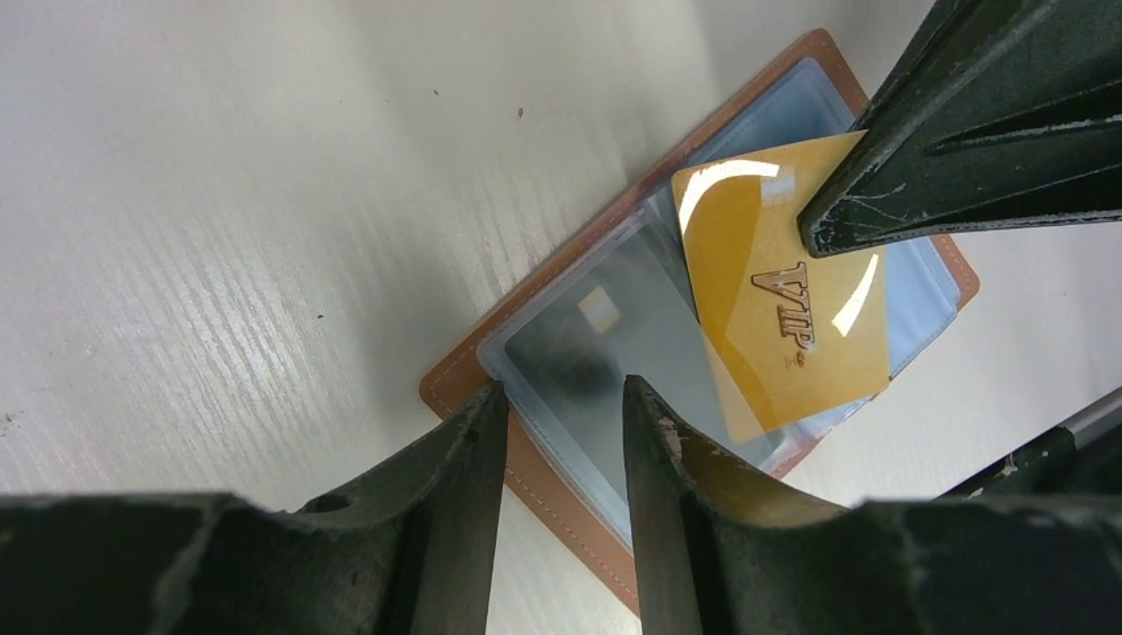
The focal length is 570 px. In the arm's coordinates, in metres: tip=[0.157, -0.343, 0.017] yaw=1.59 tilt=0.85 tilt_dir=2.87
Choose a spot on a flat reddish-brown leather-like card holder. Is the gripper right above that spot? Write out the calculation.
Flat reddish-brown leather-like card holder: at (596, 332)
Going straight down, the gripper lands at: (553, 385)
Error right in the image ≈ 0.012 m
Error up in the image ≈ 0.014 m
Image right, in the arm's axes = (cos(yaw), sin(yaw)) = (cos(1.59), sin(1.59)) = (-0.019, 1.000)
Image up, in the arm's axes = (-sin(yaw), cos(yaw)) = (-1.000, -0.019)
Move = error right × image right + error up × image up = 0.012 × (-0.019, 1.000) + 0.014 × (-1.000, -0.019) = (-0.014, 0.012) m
Goal = tip + move = (0.157, -0.343) + (-0.014, 0.012) = (0.143, -0.331) m
Distance to move = √((-0.014)² + 0.012²) = 0.018 m
Lined up (within 0.02 m)? 0.018 < 0.02, so yes
